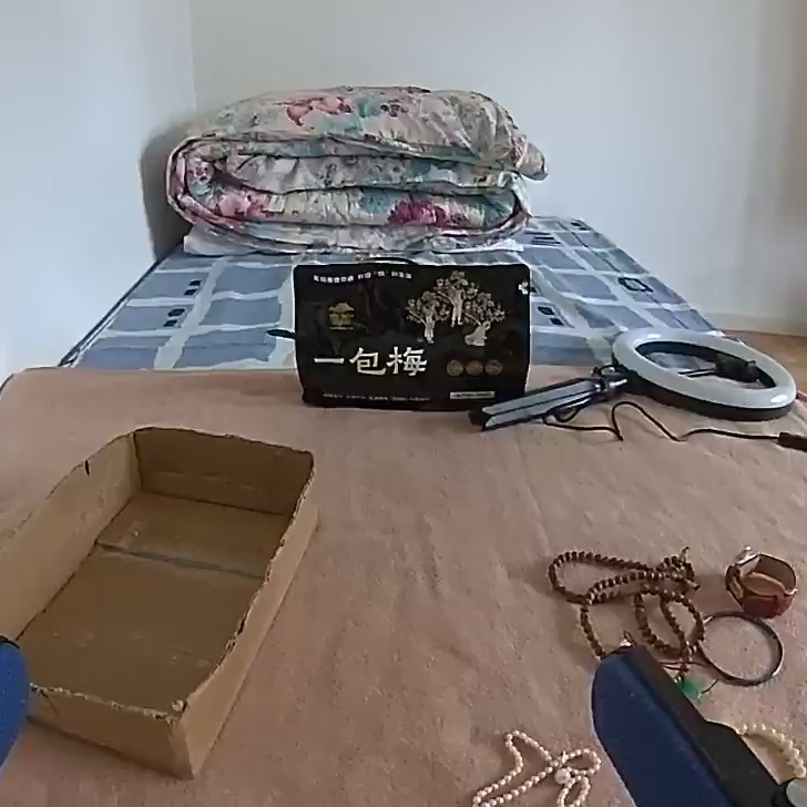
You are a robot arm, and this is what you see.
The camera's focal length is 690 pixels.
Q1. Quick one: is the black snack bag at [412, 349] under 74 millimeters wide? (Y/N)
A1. N

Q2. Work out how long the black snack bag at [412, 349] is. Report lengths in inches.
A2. About 9.5 inches

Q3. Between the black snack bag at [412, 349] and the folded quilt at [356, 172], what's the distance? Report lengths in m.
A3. About 0.732 meters

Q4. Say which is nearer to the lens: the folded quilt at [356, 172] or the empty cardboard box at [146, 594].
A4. The empty cardboard box

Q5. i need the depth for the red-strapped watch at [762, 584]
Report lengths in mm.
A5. About 423 millimeters

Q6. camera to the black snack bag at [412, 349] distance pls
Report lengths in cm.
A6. About 67.8 centimeters

